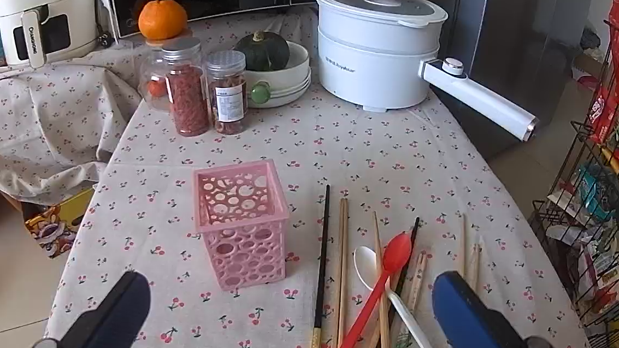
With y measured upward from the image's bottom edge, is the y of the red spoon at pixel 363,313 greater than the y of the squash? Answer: No
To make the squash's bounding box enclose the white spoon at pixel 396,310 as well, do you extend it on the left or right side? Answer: Right
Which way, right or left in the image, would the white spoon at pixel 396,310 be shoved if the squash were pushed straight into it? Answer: Right
